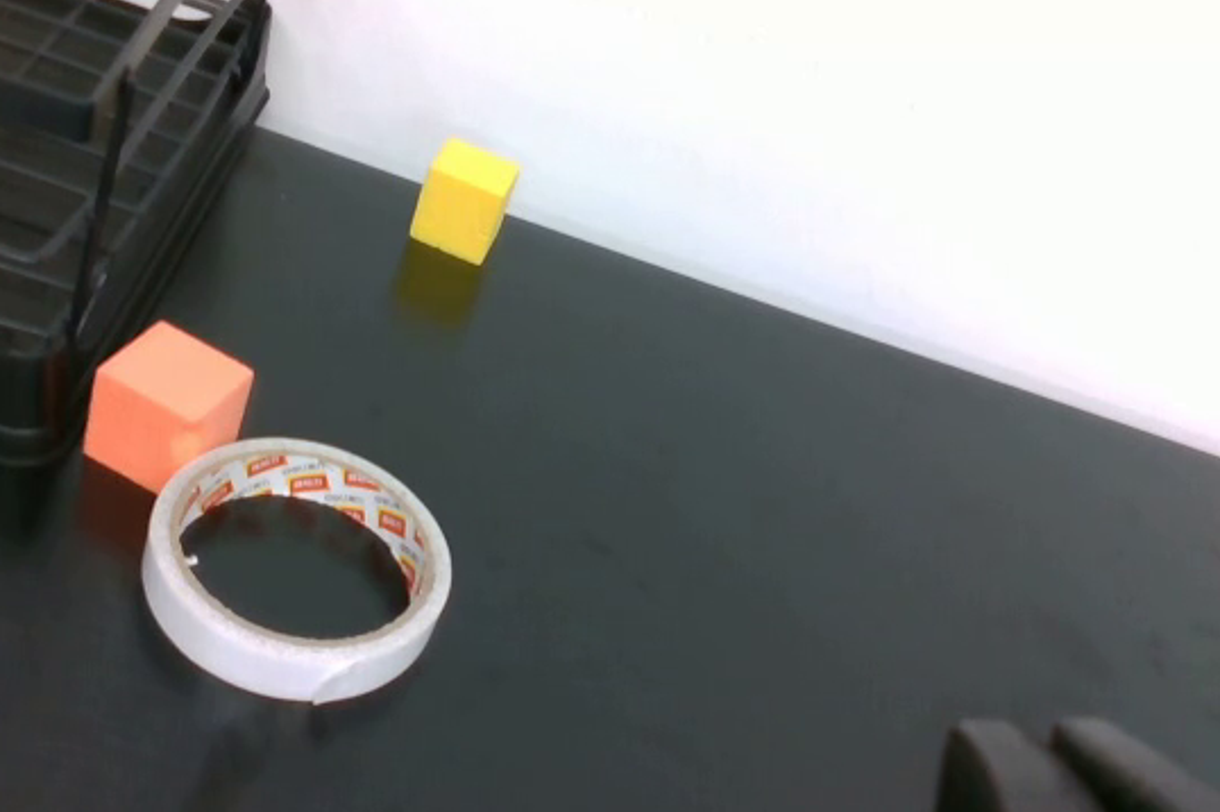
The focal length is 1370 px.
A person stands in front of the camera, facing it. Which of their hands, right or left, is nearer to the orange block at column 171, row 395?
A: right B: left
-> A
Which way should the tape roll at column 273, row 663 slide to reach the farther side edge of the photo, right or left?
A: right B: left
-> A
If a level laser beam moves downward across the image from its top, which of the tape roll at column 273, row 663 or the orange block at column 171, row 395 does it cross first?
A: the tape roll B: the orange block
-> B
